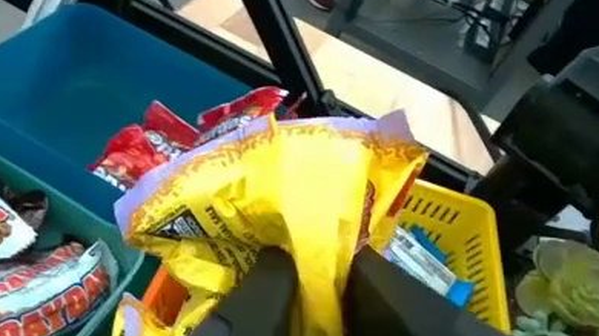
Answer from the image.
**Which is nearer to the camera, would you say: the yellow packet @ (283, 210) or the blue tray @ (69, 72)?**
the yellow packet

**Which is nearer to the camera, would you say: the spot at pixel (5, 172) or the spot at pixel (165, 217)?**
the spot at pixel (165, 217)

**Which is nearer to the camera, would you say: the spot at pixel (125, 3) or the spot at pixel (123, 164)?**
the spot at pixel (123, 164)

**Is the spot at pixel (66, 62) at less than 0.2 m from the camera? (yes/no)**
no

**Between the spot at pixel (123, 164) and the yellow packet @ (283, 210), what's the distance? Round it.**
roughly 0.24 m

